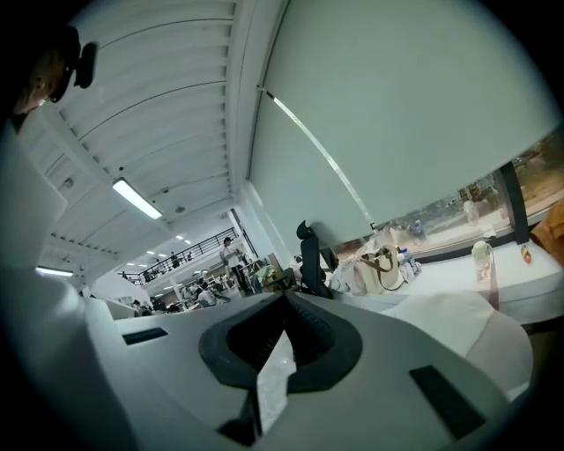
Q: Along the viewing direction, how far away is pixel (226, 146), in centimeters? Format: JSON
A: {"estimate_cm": 201.3}
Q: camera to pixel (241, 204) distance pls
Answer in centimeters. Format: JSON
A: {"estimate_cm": 329.0}
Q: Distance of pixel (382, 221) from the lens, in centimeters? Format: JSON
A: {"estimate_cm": 75.7}
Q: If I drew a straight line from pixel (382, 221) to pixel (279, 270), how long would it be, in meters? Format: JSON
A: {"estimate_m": 2.130}
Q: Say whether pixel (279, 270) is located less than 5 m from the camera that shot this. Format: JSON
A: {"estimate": true}
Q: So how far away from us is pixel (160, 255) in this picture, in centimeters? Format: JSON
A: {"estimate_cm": 368.2}
